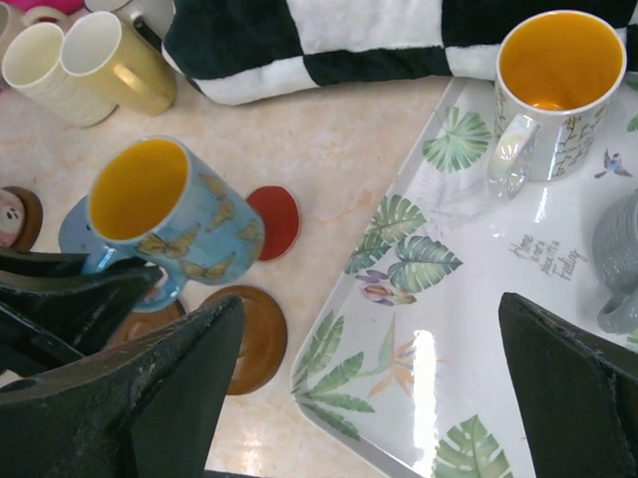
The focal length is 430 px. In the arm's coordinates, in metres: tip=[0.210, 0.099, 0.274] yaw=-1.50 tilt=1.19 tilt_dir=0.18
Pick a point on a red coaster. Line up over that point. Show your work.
Red coaster: pixel (271, 199)
Going straight down, the gripper lands at: (444, 349)
Error right in the image ≈ -0.183 m
Error up in the image ≈ 0.163 m
Image right, in the arm's axes = (cos(yaw), sin(yaw)) = (cos(-1.50), sin(-1.50)) = (0.071, -0.997)
Image up, in the arm's axes = (-sin(yaw), cos(yaw)) = (0.997, 0.071)
Move = error right · image right + error up · image up = -0.183 · (0.071, -0.997) + 0.163 · (0.997, 0.071) = (0.150, 0.194) m
Goal = tip + move = (0.210, 0.099) + (0.150, 0.194) = (0.360, 0.293) m
Length of the move = √(0.150² + 0.194²) = 0.245 m
Already lined up (within 0.02 m)? 0.245 ≥ 0.02, so no
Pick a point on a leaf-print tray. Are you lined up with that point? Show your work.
Leaf-print tray: pixel (404, 387)
Going straight down, the gripper lands at: (444, 349)
Error right in the image ≈ -0.037 m
Error up in the image ≈ -0.032 m
Image right, in the arm's axes = (cos(yaw), sin(yaw)) = (cos(-1.50), sin(-1.50)) = (0.071, -0.997)
Image up, in the arm's axes = (-sin(yaw), cos(yaw)) = (0.997, 0.071)
Move = error right · image right + error up · image up = -0.037 · (0.071, -0.997) + (-0.032) · (0.997, 0.071) = (-0.035, 0.035) m
Goal = tip + move = (0.210, 0.099) + (-0.035, 0.035) = (0.175, 0.134) m
Length of the move = √((-0.035)² + 0.035²) = 0.049 m
Lined up (within 0.02 m)? 0.049 ≥ 0.02, so no
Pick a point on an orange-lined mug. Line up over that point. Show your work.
Orange-lined mug: pixel (562, 50)
Going straight down, the gripper lands at: (444, 349)
Error right in the image ≈ 0.113 m
Error up in the image ≈ 0.225 m
Image right, in the arm's axes = (cos(yaw), sin(yaw)) = (cos(-1.50), sin(-1.50)) = (0.071, -0.997)
Image up, in the arm's axes = (-sin(yaw), cos(yaw)) = (0.997, 0.071)
Move = error right · image right + error up · image up = 0.113 · (0.071, -0.997) + 0.225 · (0.997, 0.071) = (0.232, -0.097) m
Goal = tip + move = (0.210, 0.099) + (0.232, -0.097) = (0.442, 0.002) m
Length of the move = √(0.232² + (-0.097)²) = 0.251 m
Already lined up (within 0.02 m)? 0.251 ≥ 0.02, so no
